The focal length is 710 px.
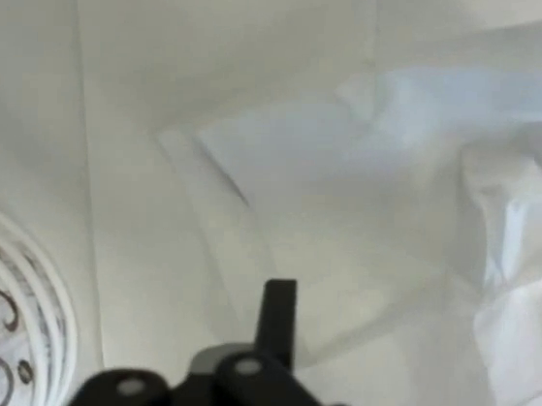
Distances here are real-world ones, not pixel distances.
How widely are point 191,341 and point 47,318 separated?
4.3cm

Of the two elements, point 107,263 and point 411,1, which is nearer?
point 411,1

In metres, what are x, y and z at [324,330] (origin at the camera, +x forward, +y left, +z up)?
(0.208, -0.016, -0.038)

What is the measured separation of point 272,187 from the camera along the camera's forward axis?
0.202 metres

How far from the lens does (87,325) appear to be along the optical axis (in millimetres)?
220

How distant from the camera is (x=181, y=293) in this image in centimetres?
21.3

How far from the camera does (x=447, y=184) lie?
19.3 centimetres

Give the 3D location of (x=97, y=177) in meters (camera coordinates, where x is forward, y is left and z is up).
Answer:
(0.210, 0.050, 0.007)

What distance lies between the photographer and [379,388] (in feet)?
0.683

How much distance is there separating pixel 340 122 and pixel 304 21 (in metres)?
0.028

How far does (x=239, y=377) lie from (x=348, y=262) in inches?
3.58

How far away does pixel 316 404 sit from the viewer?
108 mm

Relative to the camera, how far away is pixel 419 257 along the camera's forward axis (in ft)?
0.652

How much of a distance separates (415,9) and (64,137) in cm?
10.5

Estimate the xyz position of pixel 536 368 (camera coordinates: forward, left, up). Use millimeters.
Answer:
(200, -77, -48)

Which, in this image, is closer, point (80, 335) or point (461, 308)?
point (461, 308)

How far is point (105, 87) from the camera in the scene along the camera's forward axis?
0.670 feet

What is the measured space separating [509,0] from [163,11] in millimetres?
91

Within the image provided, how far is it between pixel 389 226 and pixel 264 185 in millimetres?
37

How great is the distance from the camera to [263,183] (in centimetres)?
20.2
